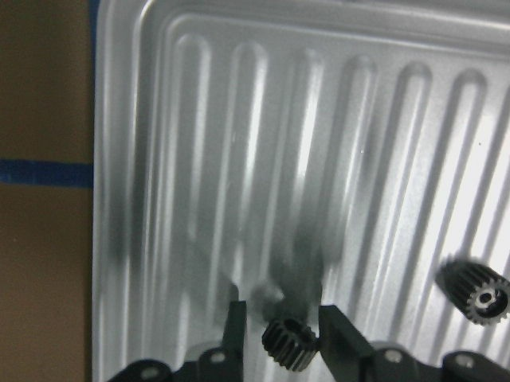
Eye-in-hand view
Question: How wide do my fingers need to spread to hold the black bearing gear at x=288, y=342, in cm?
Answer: I'd say 2.1 cm.

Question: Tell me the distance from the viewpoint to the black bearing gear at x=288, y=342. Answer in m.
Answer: Its depth is about 0.142 m.

